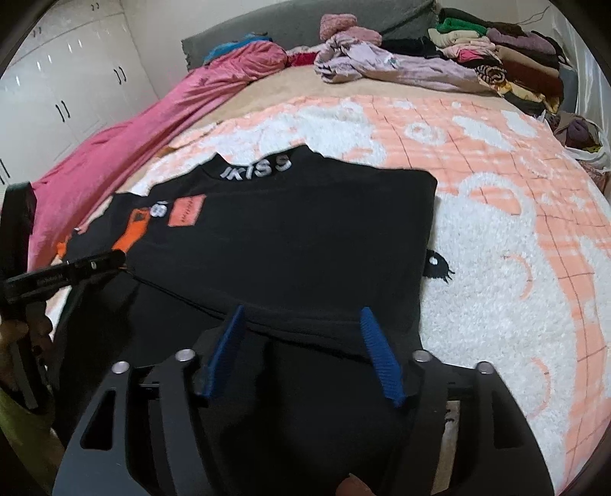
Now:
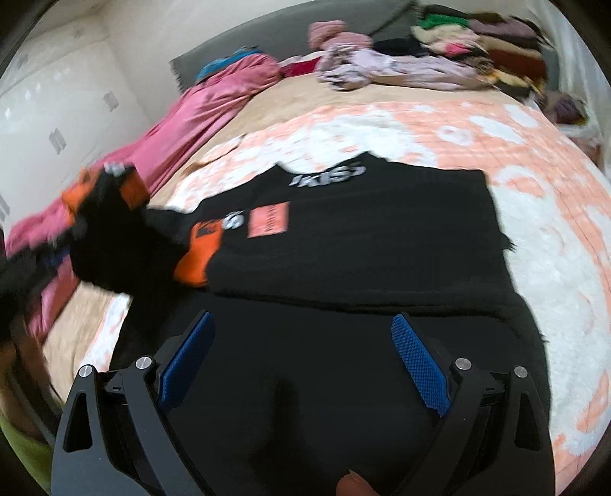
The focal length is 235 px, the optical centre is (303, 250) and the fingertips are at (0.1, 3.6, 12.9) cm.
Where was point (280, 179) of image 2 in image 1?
[213, 170]
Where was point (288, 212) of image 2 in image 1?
[201, 205]
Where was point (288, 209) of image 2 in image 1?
[202, 202]
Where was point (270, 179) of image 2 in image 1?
[206, 169]
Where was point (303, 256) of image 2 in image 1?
[192, 250]
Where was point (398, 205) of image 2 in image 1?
[302, 205]
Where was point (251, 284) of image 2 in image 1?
[147, 271]
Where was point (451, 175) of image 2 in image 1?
[378, 174]
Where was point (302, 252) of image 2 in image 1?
[193, 246]
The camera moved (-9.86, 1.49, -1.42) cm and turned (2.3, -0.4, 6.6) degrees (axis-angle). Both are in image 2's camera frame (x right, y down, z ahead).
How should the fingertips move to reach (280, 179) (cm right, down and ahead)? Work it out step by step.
Same point in image 1: (213, 170)
Lens distortion: too large to triangulate
Estimated depth ≈ 30.7 cm
Right of the camera ≈ -3.2 cm
Down from the camera ≈ -9.6 cm
Offset = (right, down, depth) - fingertips = (-3.2, -9.6, 30.7) - (0.1, 3.6, 12.9) = (-3.3, -13.2, 17.8) cm
Would the fingertips close on that exact spot? no
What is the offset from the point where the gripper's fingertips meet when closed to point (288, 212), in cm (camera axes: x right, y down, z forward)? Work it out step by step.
Same point in image 1: (201, 205)
Lens distortion: too large to triangulate
Estimated depth ≈ 26.1 cm
Right of the camera = (x - centre x) * depth / focal length = (288 - 303) * 26.1 / 235 = -1.7 cm
Down from the camera = (y - centre y) * depth / focal length = (212 - 250) * 26.1 / 235 = -4.2 cm
Offset = (right, down, depth) - fingertips = (-1.7, -4.2, 26.1) - (0.1, 3.6, 12.9) = (-1.8, -7.8, 13.2) cm
Would the fingertips close on that exact spot? no
